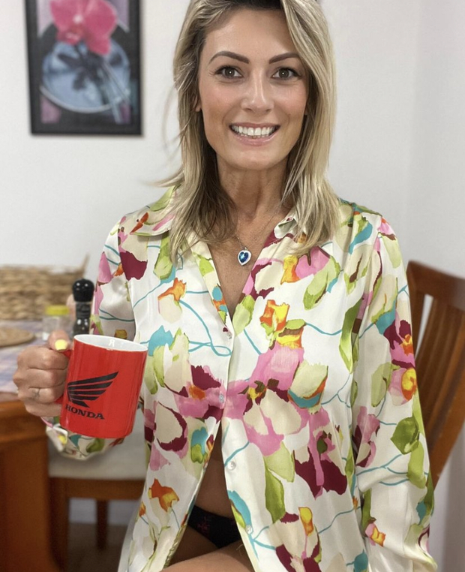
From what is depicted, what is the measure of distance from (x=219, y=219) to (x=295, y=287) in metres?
0.22

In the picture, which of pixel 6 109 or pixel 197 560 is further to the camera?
pixel 6 109

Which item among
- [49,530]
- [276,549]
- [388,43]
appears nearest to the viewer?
[276,549]

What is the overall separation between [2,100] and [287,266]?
57.0 inches

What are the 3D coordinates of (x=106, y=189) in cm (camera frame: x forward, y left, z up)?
(190, 43, 33)

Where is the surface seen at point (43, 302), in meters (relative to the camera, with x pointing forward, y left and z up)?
(1.83, 0.63, -0.05)

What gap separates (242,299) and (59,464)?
0.76 metres

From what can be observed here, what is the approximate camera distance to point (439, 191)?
4.75 ft

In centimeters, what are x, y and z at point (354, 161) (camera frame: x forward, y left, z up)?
(178, -39, 40)

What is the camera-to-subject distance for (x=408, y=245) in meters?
1.75

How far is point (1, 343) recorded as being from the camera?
1.52 metres

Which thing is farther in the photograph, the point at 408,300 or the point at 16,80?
the point at 16,80

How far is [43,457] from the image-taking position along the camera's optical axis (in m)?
1.25

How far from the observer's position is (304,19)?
0.84 meters

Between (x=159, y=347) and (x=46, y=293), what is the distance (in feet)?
3.50

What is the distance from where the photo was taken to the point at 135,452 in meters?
1.40

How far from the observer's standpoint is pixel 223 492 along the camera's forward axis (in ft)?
2.97

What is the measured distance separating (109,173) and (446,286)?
1.18m

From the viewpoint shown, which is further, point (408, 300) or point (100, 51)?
point (100, 51)

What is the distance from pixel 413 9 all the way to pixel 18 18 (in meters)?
1.26

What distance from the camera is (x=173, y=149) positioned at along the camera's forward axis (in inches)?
73.5

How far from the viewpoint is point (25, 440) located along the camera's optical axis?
3.94ft

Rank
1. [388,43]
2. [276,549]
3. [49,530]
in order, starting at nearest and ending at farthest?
[276,549] < [49,530] < [388,43]
